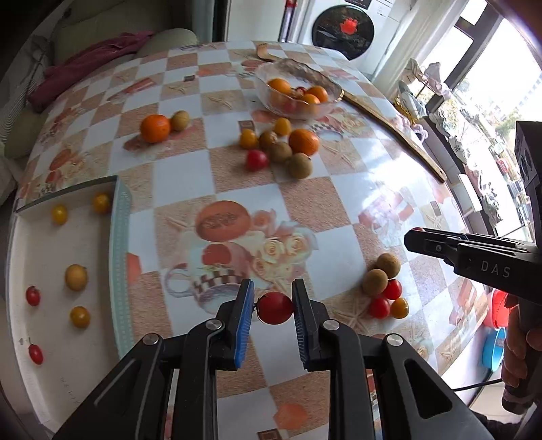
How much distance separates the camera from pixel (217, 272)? 176 mm
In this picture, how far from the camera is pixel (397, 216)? 235 mm
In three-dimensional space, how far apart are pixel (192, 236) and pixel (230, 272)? 49 mm
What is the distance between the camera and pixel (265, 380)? 148 mm
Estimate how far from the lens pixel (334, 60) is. 386 mm
